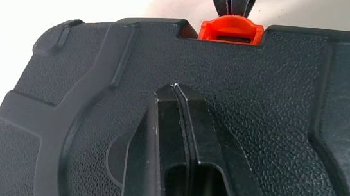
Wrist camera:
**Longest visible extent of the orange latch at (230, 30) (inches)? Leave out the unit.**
1.1

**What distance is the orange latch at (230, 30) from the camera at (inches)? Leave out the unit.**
4.5

